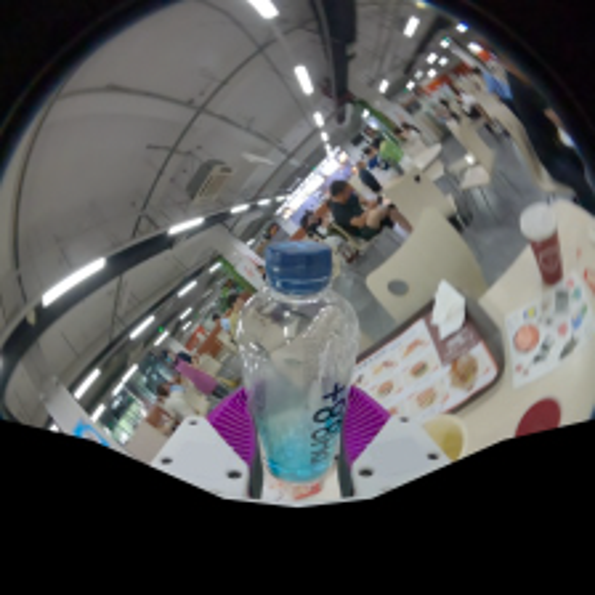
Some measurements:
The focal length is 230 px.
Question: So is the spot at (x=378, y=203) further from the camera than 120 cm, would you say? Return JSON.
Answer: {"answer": true}

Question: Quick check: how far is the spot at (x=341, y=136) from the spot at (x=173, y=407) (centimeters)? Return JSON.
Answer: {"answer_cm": 799}

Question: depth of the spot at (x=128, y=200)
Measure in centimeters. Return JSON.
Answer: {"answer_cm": 277}

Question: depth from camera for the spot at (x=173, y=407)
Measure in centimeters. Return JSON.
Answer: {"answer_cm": 269}

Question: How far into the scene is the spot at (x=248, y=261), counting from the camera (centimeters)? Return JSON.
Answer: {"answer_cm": 691}

